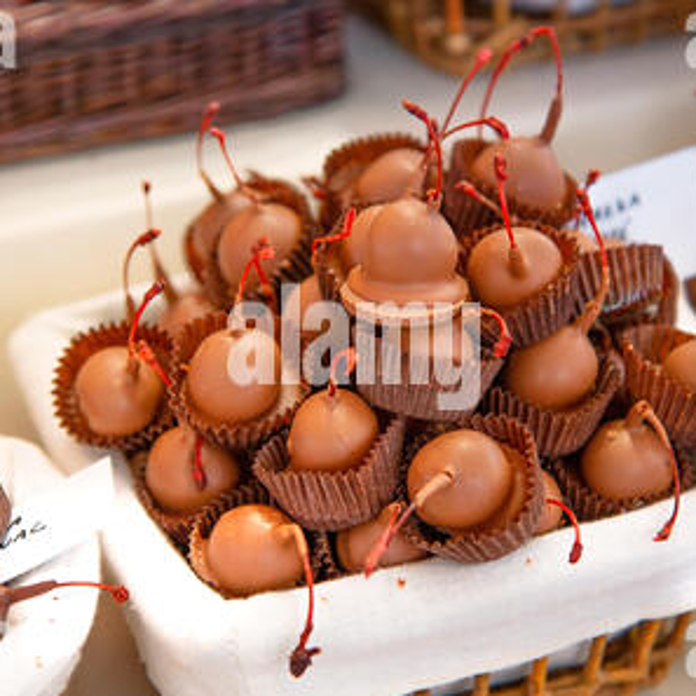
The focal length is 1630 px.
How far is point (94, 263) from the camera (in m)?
0.521
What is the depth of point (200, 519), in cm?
40.3
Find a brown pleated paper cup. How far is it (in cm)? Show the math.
Location: (333, 486)
Opposite edges: (270, 493), (397, 472)
Apparent size = sqrt((397 - 270)^2 + (493 - 472)^2) = 129 px
Real size: about 3.1 cm
Depth = focal length * real size / apparent size = 1630 * 3.1 / 129 = 39.2 cm
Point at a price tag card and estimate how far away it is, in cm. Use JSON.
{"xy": [52, 523], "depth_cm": 39.7}
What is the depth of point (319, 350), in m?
0.408
